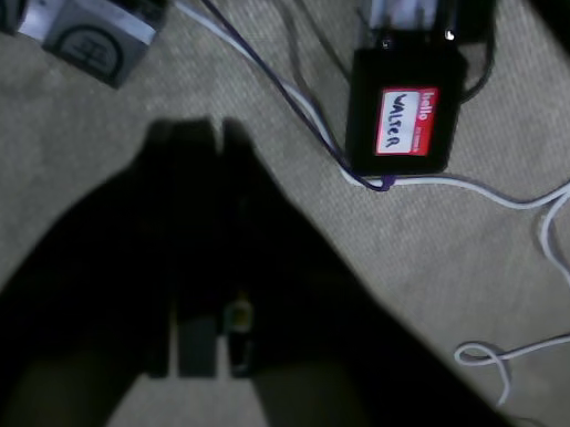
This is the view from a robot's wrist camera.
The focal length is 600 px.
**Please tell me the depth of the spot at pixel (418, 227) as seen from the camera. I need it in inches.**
32.6 inches

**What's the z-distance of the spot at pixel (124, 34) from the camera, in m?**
0.557 metres

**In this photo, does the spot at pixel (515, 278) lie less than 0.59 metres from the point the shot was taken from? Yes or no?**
no

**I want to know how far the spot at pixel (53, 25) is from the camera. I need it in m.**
0.544 metres

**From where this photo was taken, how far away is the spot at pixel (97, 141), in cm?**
67.9 centimetres

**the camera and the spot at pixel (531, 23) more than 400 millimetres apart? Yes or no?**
yes

